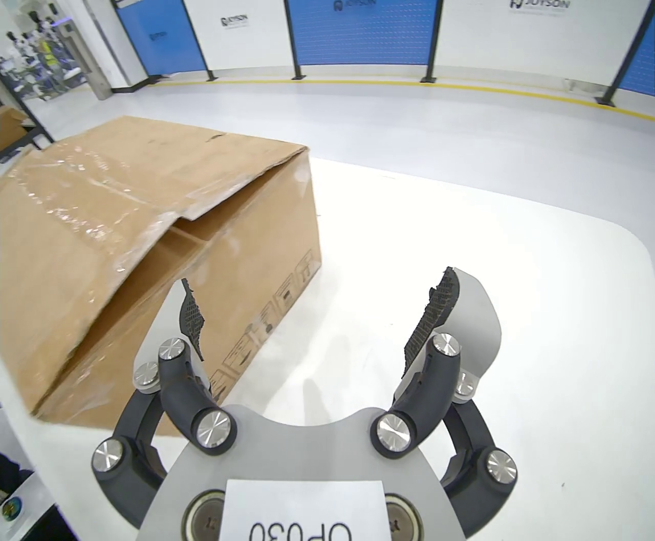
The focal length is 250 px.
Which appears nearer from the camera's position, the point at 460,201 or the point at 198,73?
the point at 460,201

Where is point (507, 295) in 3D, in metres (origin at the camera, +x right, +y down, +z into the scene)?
(0.225, 0.039, 0.269)

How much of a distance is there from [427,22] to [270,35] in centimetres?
161.1

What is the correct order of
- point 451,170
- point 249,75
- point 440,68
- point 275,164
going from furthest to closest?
point 249,75 → point 440,68 → point 451,170 → point 275,164

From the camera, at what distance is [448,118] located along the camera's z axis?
5.706 feet

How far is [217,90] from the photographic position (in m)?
2.779

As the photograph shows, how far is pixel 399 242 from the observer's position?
33.7 cm

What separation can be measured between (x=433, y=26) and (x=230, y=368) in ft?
9.494

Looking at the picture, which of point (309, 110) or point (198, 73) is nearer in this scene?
point (309, 110)

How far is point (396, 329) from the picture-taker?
0.872 feet

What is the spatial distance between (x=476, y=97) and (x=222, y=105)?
7.801ft

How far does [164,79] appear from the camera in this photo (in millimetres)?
3445

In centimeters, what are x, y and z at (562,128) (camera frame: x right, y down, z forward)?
(174.7, -92.9, 150.8)

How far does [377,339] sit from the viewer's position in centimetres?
26.2

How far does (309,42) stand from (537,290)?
10.471 feet

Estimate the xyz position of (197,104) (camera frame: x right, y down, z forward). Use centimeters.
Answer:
(-125.1, -170.9, 260.0)

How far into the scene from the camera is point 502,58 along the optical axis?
1.818m

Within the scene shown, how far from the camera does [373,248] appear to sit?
33.7 centimetres

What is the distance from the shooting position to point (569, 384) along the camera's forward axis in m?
0.207

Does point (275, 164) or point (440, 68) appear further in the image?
point (440, 68)

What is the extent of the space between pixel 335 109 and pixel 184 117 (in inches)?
59.86

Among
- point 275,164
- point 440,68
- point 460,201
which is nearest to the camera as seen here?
point 275,164

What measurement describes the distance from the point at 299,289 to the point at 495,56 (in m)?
2.797
